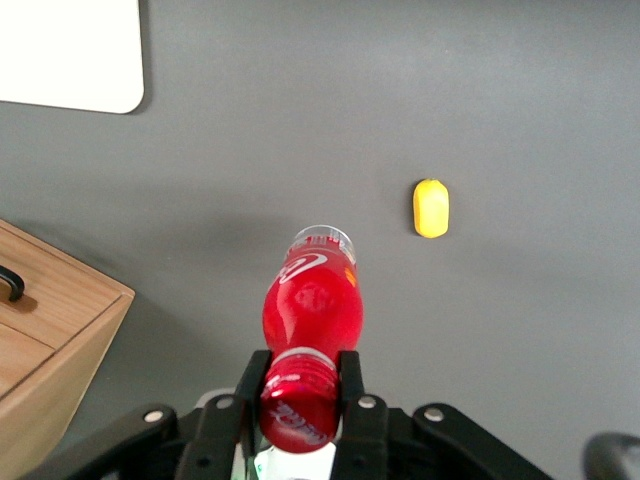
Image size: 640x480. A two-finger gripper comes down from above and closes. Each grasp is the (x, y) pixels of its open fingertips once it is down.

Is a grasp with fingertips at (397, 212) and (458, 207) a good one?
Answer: Yes

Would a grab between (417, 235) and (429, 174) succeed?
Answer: Yes

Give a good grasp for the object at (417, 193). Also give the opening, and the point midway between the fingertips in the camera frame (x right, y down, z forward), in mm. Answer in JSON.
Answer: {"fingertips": [[413, 234], [443, 176]], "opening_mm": 90, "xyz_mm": [144, -48, 538]}

